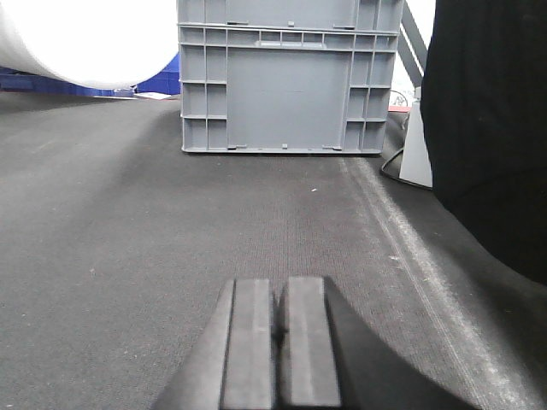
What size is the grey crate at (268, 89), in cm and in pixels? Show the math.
Real size ≈ 38.0 cm
Endpoints: (182, 88), (388, 92)
Apparent size = √((388 - 182)² + (92 - 88)²) = 206 px
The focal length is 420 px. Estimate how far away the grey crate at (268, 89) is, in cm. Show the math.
Distance from the camera = focal length · real size / apparent size = 420 · 38.0 / 206 = 77.5 cm
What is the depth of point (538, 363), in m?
0.33
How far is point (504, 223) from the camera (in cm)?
37.8
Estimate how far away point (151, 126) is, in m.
1.00
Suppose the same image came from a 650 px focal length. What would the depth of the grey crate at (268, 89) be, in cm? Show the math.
Distance from the camera = focal length · real size / apparent size = 650 · 38.0 / 206 = 119.9 cm
